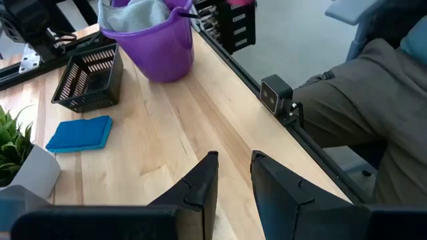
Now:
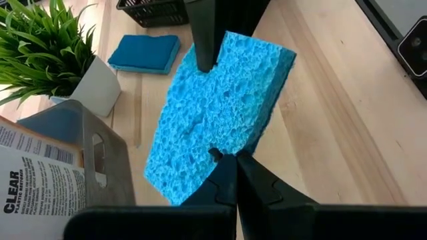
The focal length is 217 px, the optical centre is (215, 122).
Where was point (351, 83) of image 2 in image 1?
[240, 125]
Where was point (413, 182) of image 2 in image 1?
hidden
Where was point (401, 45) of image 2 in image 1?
[261, 96]
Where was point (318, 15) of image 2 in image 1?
[212, 83]
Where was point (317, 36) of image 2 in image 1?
[213, 98]
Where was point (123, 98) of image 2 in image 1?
[64, 176]
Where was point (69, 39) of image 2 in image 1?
[9, 136]
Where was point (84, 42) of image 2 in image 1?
[23, 135]
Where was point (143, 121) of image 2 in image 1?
[85, 192]
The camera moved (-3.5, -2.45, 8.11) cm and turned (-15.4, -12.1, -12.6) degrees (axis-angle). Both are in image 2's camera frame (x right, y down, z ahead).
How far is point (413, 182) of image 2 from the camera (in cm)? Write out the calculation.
Match in image 1: hidden, so can't triangulate
Estimated depth ≈ 18.9 cm
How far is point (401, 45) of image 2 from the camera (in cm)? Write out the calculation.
Match in image 1: (261, 96)
Lens distortion: small
Without the rotation = (261, 96) rotated by (15.4, 12.1, 12.6) degrees = (329, 47)
Parallax in x = 329 - 401 = -72 px
Pixels from centre = 329 - 215 = 114 px
Depth = (focal length · move right - pixels from centre · move ahead) / parallax = (217 · (-3.5) - 114 · 8.11) / (-72) = (-759.5 - 924.54) / (-72) = -1684.04 / (-72) = 23.4 cm
